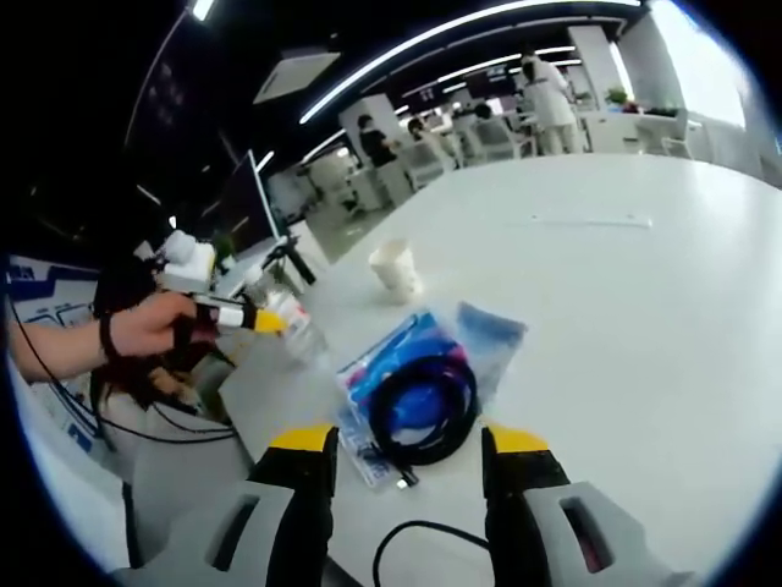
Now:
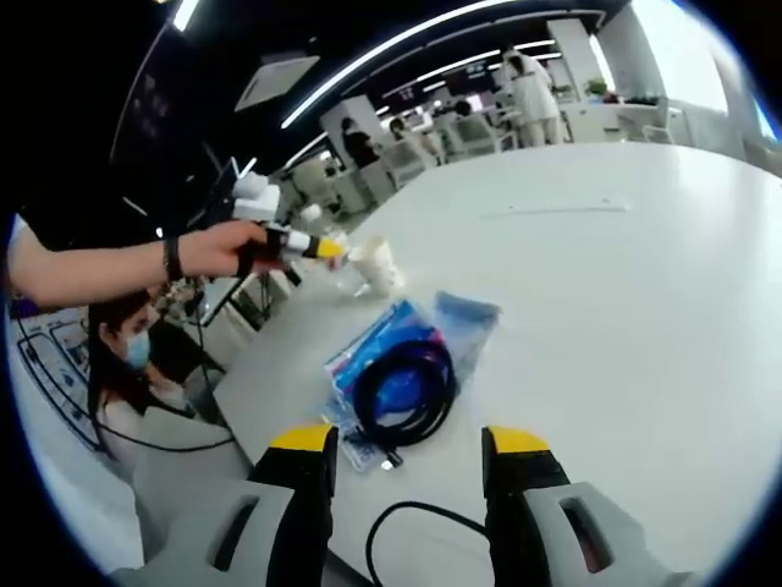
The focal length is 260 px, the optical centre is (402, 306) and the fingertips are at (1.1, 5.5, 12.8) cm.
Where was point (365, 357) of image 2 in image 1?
[383, 369]
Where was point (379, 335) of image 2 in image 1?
[397, 346]
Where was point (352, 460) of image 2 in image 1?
[365, 476]
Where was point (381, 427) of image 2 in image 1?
[397, 444]
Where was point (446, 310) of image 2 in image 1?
[469, 323]
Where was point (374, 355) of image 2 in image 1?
[392, 367]
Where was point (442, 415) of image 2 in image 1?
[462, 436]
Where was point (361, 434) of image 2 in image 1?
[375, 450]
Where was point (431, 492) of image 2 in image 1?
[446, 513]
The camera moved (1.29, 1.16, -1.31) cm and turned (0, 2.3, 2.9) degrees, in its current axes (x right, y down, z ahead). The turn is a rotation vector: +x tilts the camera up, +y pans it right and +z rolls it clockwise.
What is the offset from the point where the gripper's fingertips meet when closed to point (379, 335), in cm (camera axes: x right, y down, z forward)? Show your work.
In image 1: (397, 346)
Lens distortion: small
Without the rotation = (397, 346) rotated by (0, -2.3, -2.9) degrees = (389, 347)
Disparity in y = 347 − 335 = 12 px
Pixels from centre = 347 − 306 = 41 px
Depth = (focal length × move down − pixels from centre × move ahead) / disparity = (260 × 1.16 − 41 × (-1.31)) / 12 = (301.6 − (-53.71)) / 12 = 355.31 / 12 = 29.6 cm
Right of the camera = (x − centre x) × depth / focal length = (379 − 402) × 29.6 / 260 = -2.6 cm
Down from the camera = (y − centre y) × depth / focal length = (335 − 306) × 29.6 / 260 = 3.3 cm
Offset = (right, down, depth) − fingertips = (-2.6, 3.3, 29.6) − (1.1, 5.5, 12.8) = (-3.7, -2.2, 16.8) cm
Between the fingers? no
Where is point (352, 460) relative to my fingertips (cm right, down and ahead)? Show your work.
In image 1: (365, 476)
Lens distortion: too large to triangulate
Estimated depth ≈ 20.7 cm
Right of the camera ≈ -4.7 cm
Down from the camera ≈ 14.3 cm
Offset = (right, down, depth) − fingertips = (-4.7, 14.3, 20.7) − (1.1, 5.5, 12.8) = (-5.8, 8.8, 7.9) cm
Between the fingers? no
